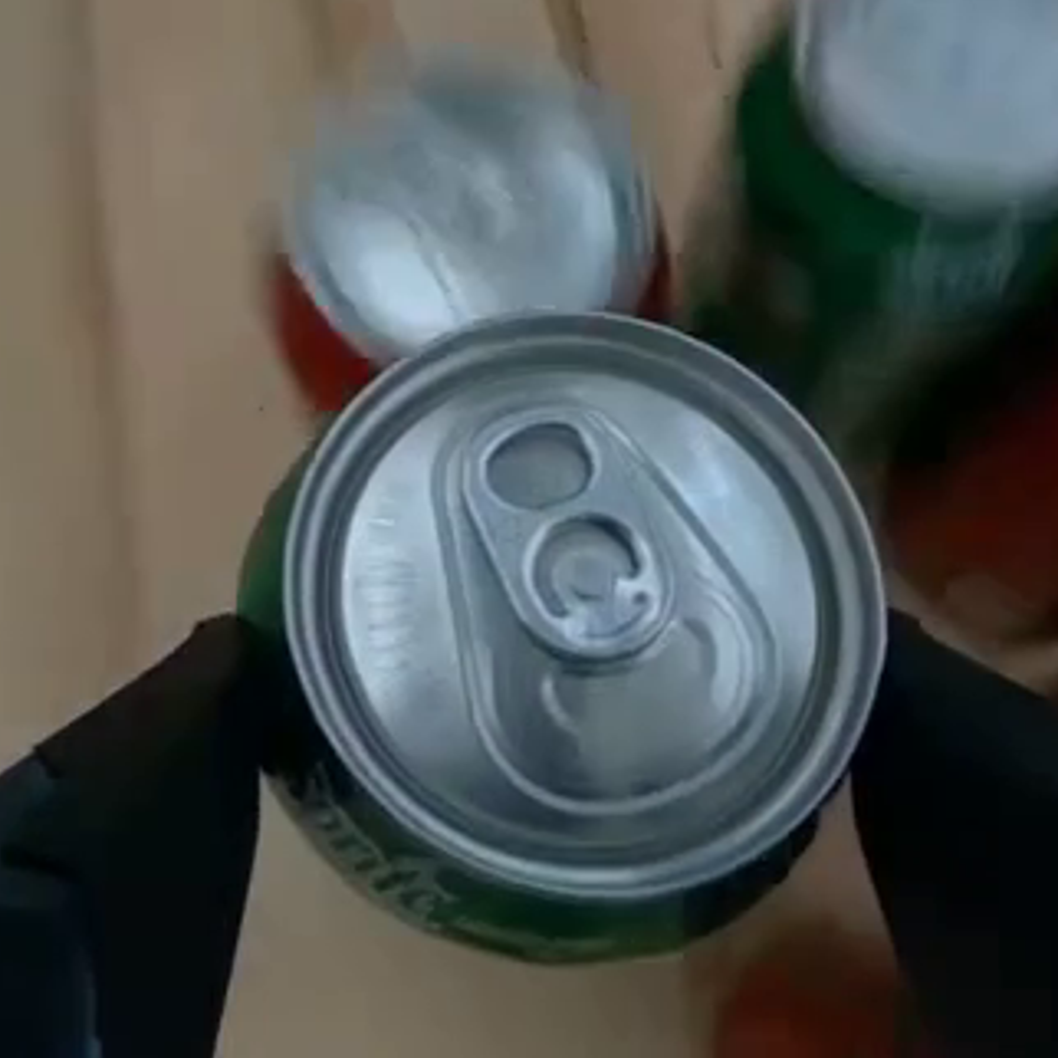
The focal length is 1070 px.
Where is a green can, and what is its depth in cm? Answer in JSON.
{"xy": [941, 96], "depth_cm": 15.9}
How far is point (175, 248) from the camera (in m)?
0.30
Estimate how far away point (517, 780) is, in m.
0.09
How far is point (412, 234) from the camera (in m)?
0.16
